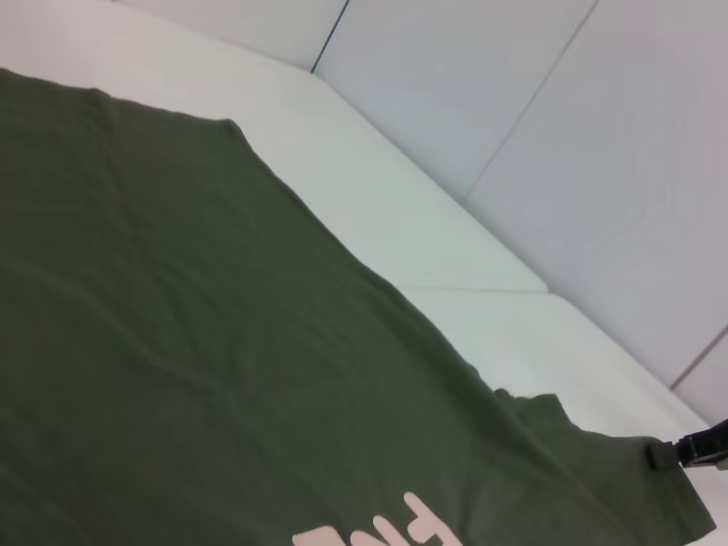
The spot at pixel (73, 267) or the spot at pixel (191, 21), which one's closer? The spot at pixel (73, 267)
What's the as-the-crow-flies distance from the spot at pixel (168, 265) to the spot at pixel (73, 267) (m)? Approx. 0.070 m
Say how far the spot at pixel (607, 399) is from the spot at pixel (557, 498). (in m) Approx. 0.247 m
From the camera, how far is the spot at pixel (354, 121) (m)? Approx. 1.086 m
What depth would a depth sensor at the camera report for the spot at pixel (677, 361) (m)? Approx. 0.826 m
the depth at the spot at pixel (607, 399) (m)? Approx. 0.700 m
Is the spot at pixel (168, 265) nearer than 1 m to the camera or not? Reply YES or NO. YES
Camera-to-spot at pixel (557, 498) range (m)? Approx. 0.482 m
